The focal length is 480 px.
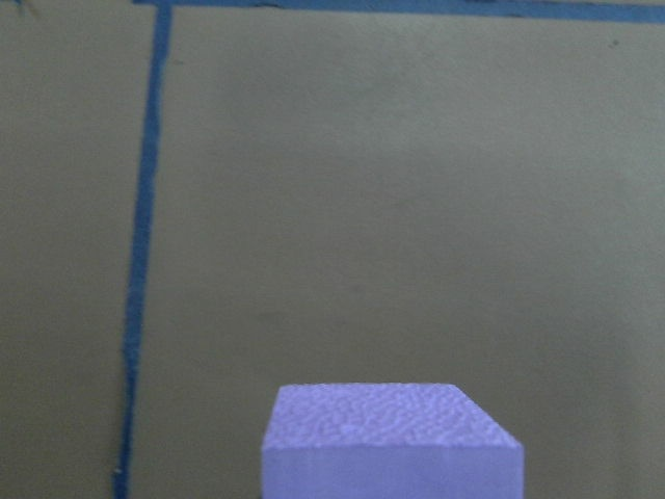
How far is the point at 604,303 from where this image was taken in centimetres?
24.0

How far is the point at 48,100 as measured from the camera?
26.1cm

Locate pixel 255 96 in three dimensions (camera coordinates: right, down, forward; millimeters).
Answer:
(-42, -81, 257)

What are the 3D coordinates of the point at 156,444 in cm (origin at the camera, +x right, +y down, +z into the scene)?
(-9.0, 9.9, 24.3)

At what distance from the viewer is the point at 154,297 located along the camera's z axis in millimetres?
249

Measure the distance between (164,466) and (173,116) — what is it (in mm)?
181

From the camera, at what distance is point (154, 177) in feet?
0.837

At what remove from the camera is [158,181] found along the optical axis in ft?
0.836

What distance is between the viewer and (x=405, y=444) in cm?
8.9

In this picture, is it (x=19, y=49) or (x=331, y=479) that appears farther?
(x=19, y=49)

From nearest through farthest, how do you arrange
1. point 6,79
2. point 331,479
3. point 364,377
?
point 331,479 → point 364,377 → point 6,79

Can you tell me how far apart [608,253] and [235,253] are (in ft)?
0.623

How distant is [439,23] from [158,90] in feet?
0.508

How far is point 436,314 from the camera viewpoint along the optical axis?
0.243 m

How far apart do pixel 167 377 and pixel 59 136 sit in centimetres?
14.2

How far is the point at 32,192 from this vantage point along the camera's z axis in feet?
0.844

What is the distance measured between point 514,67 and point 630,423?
18.9cm

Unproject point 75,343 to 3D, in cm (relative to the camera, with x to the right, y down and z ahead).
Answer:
(-13.4, 5.0, 24.9)

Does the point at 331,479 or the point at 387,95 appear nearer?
the point at 331,479

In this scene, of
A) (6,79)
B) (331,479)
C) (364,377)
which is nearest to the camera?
(331,479)

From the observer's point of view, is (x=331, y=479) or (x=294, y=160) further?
(x=294, y=160)

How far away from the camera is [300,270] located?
24.8 cm

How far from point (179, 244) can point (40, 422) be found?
4.56 inches
